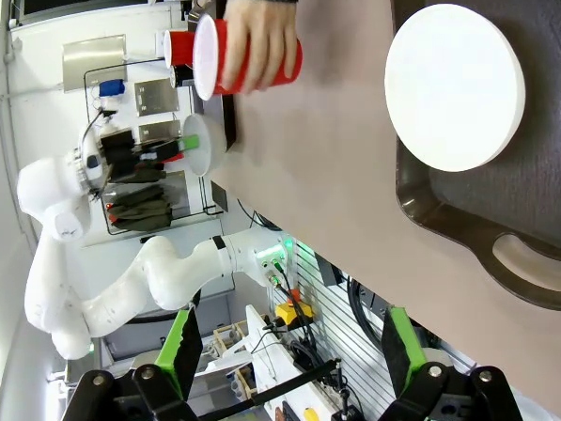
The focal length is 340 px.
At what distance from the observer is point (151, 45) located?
3.172 meters

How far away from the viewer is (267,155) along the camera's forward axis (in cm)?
61.9

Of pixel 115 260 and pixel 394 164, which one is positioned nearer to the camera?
pixel 394 164

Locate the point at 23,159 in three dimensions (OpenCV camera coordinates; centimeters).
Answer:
(-275.5, -57.3, 288.6)

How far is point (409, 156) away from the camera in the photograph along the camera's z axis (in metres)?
0.289

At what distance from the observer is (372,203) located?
15.05 inches

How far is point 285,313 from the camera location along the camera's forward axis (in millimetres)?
912

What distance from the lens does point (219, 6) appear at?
629mm

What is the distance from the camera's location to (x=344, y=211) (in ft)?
1.441

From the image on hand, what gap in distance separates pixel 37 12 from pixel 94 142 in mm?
3589

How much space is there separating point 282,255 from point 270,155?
0.418 meters

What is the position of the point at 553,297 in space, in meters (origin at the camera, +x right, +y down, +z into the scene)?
(0.181, 0.056, 0.169)

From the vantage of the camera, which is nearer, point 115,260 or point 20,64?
point 20,64

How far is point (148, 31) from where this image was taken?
3.106 meters

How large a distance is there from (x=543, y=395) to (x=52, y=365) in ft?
12.981

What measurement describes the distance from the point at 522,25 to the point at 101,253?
4256 mm

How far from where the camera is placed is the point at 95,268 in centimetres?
370.0

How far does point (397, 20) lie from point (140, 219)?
3984 mm

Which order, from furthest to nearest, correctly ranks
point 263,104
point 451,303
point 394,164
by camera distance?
point 263,104 > point 394,164 > point 451,303

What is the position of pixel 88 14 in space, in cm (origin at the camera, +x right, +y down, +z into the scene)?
(-200.2, -206.9, 275.1)

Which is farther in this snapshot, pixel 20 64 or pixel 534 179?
pixel 20 64

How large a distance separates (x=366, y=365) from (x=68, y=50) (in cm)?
373.8

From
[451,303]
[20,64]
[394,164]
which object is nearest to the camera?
[451,303]
